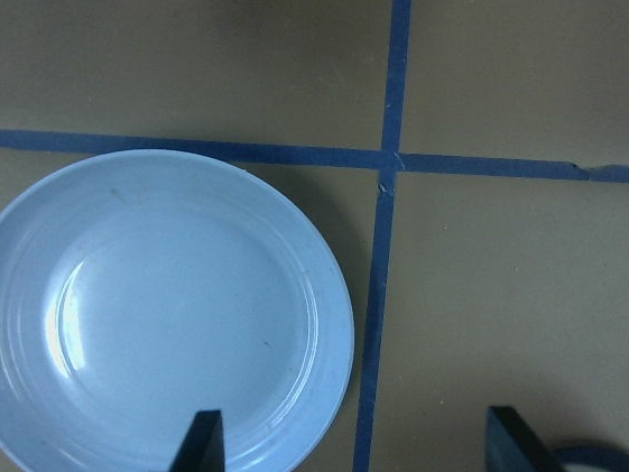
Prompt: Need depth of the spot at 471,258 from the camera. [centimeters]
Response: 29.7 cm

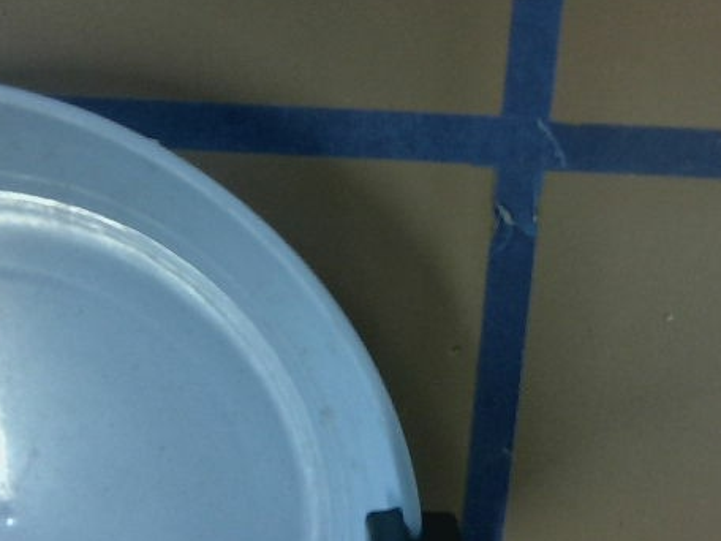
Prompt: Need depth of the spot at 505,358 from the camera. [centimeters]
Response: 16.3 cm

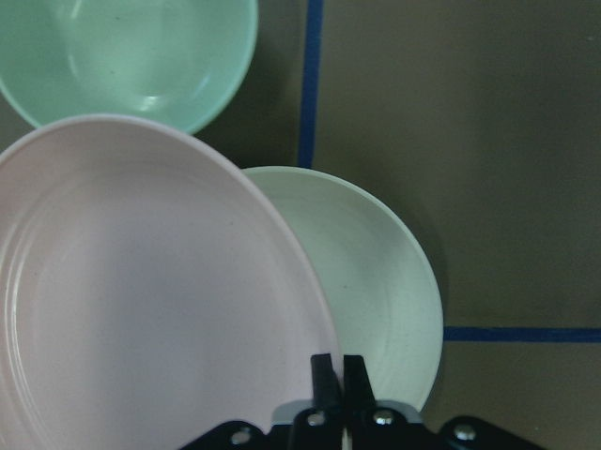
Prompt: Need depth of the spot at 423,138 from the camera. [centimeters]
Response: 28.0 cm

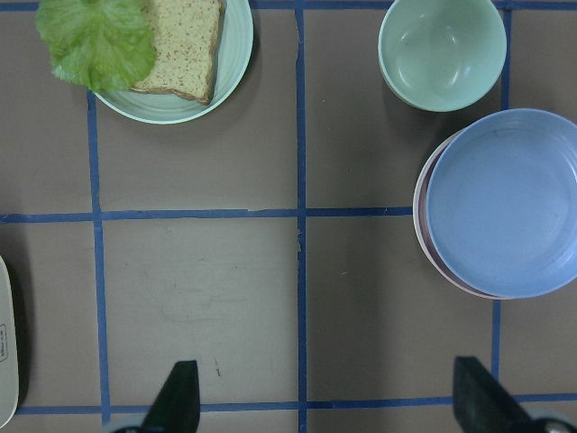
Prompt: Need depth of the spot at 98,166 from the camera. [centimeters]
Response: 49.1 cm

